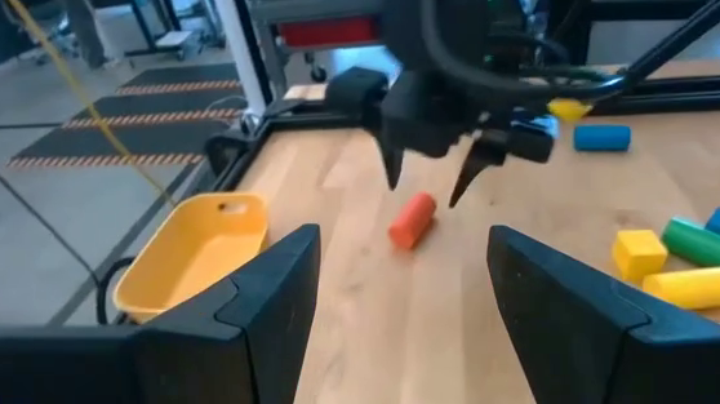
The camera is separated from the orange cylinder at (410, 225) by 42.7 cm.
